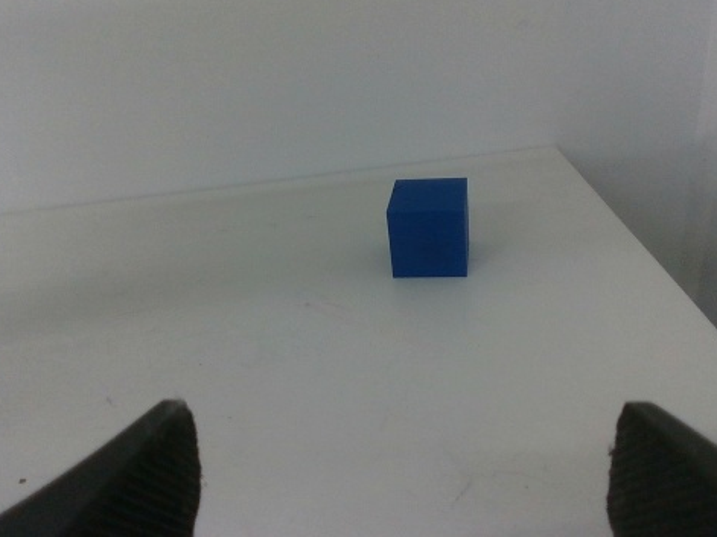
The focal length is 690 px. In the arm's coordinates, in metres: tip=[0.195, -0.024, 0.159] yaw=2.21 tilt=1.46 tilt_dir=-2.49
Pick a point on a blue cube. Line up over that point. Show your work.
Blue cube: pixel (428, 227)
Where the gripper would land: below the image
Gap right in the image ≈ 0.022 m
Gap up in the image ≈ 0.306 m
Image right, in the arm's axes = (cos(yaw), sin(yaw)) = (cos(2.21), sin(2.21)) = (-0.597, 0.803)
Image up, in the arm's axes = (-sin(yaw), cos(yaw)) = (-0.803, -0.597)
Move = gap right × image right + gap up × image up = 0.022 × (-0.597, 0.803) + 0.306 × (-0.803, -0.597) = (-0.259, -0.165) m
Target = tip + move = (0.195, -0.024) + (-0.259, -0.165) = (-0.064, -0.189) m
Length of the move = √((-0.259)² + (-0.165)²) = 0.307 m
Lined up to begin with (within 0.02 m)? 0.307 ≥ 0.02, so no
